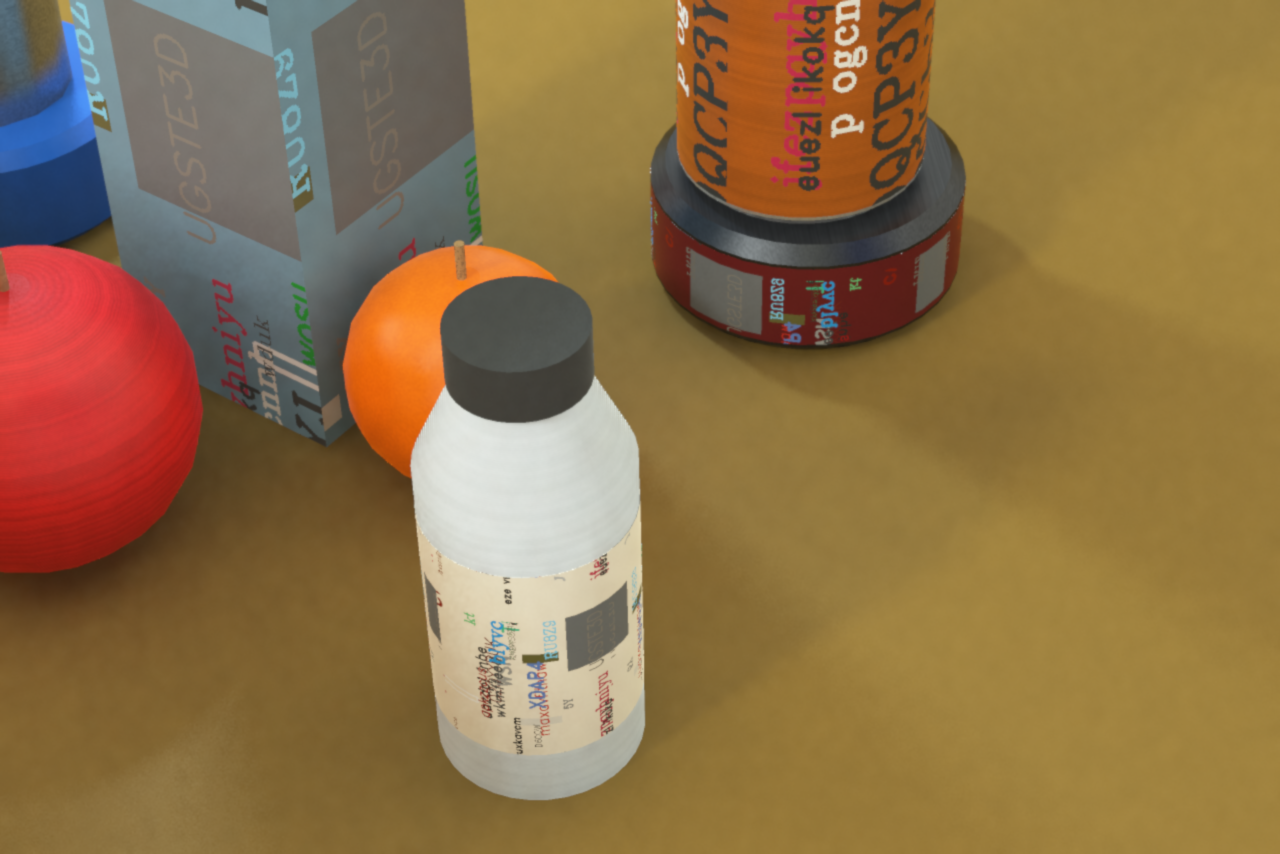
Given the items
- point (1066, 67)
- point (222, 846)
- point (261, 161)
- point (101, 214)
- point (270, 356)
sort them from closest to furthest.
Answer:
point (222, 846)
point (261, 161)
point (270, 356)
point (101, 214)
point (1066, 67)

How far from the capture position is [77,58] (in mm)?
707

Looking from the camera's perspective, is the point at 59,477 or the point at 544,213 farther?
the point at 544,213

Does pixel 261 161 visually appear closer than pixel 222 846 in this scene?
No

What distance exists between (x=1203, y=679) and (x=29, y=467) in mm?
271

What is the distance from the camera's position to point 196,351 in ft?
2.107

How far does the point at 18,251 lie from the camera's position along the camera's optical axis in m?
0.580

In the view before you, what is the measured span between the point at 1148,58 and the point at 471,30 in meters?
0.211

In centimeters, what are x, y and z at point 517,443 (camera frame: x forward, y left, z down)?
(48.5, 2.4, 0.3)

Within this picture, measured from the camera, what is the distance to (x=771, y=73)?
0.608m

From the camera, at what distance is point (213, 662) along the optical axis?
0.576 m

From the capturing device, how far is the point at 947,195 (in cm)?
65.2

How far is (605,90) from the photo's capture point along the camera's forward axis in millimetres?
753

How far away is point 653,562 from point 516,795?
0.261 ft

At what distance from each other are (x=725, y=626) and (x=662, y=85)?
0.752 feet

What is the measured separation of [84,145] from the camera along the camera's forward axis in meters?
0.682

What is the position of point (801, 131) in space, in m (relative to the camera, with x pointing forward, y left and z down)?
(0.618, -0.040, -0.074)
